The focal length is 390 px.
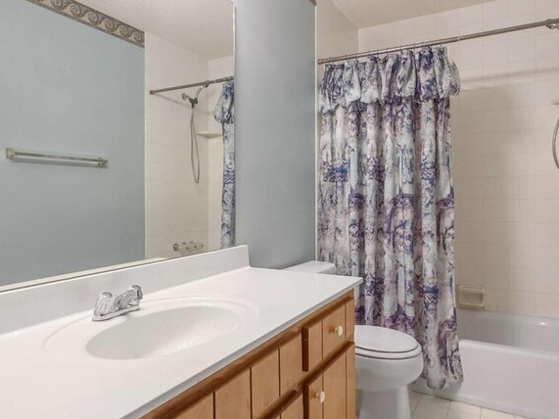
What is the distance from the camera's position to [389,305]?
217 centimetres

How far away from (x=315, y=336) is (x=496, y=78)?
2.37 metres

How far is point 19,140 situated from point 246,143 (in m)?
0.94

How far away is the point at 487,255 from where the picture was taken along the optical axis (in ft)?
8.70

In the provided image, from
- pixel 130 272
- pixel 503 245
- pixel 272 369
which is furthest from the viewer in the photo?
pixel 503 245

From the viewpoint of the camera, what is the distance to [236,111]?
1.69 meters

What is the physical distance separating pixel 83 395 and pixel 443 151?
198cm

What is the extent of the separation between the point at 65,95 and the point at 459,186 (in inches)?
99.1

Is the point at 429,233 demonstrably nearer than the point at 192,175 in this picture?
No

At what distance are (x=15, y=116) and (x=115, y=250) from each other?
443 mm

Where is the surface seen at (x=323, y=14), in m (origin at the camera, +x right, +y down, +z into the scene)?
(0.28, -1.23, 2.43)

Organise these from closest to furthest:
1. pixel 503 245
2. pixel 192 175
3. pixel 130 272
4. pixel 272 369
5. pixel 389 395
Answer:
pixel 272 369
pixel 130 272
pixel 192 175
pixel 389 395
pixel 503 245

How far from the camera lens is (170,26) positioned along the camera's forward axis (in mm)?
1411

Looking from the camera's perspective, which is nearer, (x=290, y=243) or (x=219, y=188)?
(x=219, y=188)

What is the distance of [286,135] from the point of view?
2046mm

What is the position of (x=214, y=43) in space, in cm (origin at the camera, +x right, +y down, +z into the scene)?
(-27, -68, 159)

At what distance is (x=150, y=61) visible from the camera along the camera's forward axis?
1.32 metres

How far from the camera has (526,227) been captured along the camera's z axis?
2.54 m

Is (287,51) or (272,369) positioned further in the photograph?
(287,51)

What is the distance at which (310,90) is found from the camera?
7.58ft

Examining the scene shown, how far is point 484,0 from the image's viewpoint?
8.41ft

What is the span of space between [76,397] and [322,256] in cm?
192

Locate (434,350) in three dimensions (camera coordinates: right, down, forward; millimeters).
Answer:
(833, 762, 2069)
